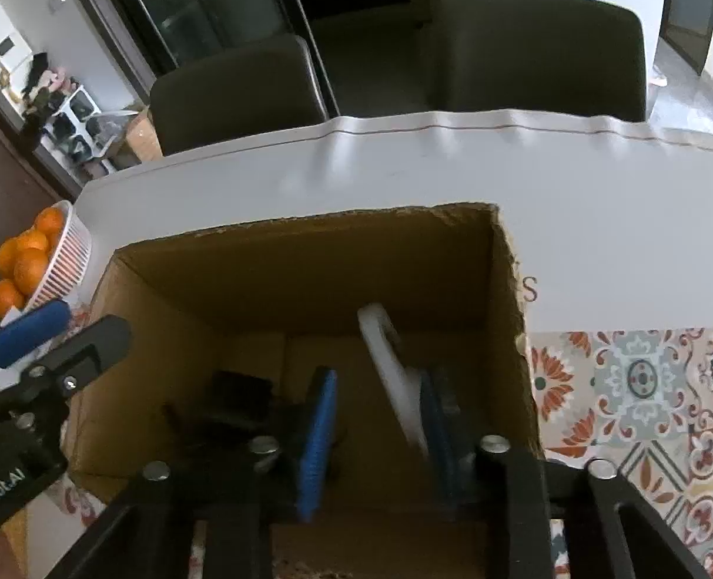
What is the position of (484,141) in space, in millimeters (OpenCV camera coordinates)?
(148, -175, 383)

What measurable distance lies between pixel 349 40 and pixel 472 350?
2.653 m

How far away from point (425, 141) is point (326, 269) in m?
0.280

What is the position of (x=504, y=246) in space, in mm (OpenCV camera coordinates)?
(59, -17, 136)

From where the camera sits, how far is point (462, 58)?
0.502 metres

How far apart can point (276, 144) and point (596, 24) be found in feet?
1.829

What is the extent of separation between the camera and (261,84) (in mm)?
490

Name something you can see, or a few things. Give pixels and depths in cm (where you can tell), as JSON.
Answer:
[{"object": "white plate", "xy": [390, 367]}, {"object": "patterned cloth", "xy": [696, 408]}, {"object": "open cardboard box", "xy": [314, 254], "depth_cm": 18.9}]

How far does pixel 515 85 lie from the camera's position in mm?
499

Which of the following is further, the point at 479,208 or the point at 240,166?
the point at 240,166

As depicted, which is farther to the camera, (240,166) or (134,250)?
(240,166)

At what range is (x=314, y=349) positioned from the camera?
0.299m

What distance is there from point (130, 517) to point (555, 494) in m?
0.092

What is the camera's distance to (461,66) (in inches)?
20.14

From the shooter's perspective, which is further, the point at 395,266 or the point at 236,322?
the point at 236,322

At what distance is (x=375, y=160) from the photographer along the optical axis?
410 millimetres

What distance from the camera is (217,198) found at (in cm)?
45.5

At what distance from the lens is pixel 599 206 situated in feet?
0.993
